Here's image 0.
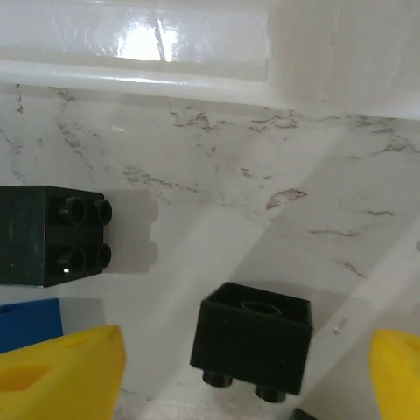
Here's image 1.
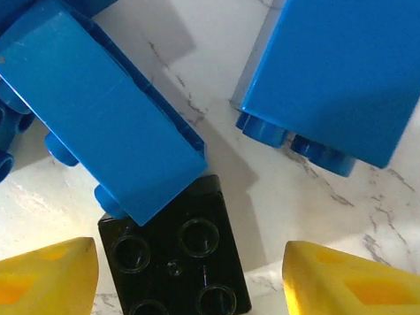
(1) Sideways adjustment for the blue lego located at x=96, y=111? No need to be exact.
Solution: 0.02 m to the left
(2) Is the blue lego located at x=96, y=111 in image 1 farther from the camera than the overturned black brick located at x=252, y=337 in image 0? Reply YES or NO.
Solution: NO
